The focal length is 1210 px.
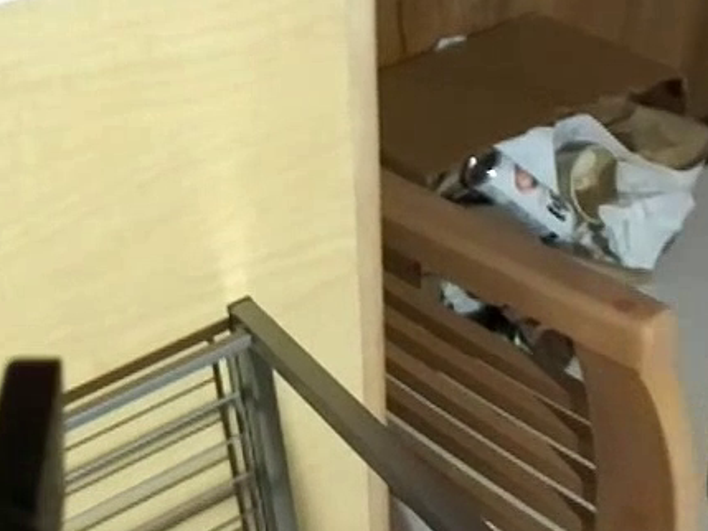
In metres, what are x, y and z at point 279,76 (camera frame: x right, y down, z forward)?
(-0.038, -0.095, 0.613)

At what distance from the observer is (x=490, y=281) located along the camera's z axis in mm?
846

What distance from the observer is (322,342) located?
2.392 feet

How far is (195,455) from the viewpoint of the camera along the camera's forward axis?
0.71 meters

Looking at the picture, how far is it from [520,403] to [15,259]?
1.496ft

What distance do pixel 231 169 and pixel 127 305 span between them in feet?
0.29

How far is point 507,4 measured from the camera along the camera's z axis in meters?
1.78

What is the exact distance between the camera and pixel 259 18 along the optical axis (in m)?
0.59

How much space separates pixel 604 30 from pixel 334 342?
1323 mm

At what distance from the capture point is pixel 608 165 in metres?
1.46

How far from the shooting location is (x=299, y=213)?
666 millimetres

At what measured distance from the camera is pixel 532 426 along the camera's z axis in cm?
91.5

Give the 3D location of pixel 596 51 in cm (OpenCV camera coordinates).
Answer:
(30.6, -27.7, 163.8)

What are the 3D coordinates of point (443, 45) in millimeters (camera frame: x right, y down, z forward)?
(118, -305, 1720)

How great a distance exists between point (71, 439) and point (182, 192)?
6.10 inches

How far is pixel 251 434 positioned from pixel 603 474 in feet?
0.90

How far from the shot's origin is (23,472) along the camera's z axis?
4.85 inches

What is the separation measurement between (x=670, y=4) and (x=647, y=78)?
1.648 ft
